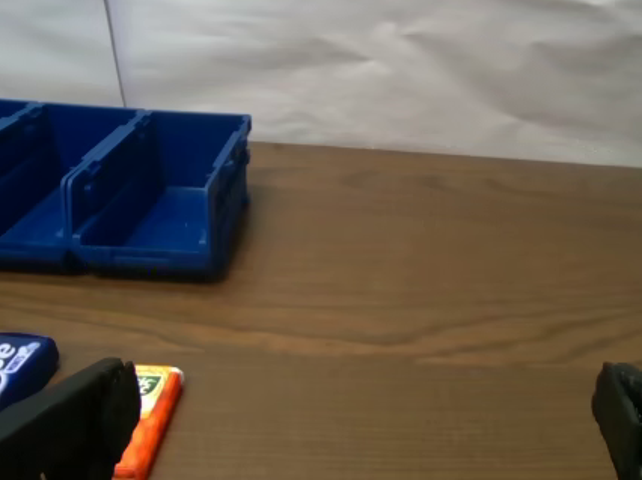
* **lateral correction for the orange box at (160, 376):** left
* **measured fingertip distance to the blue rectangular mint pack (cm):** 27
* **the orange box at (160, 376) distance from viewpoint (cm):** 28
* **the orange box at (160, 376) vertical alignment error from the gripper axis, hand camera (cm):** down by 14
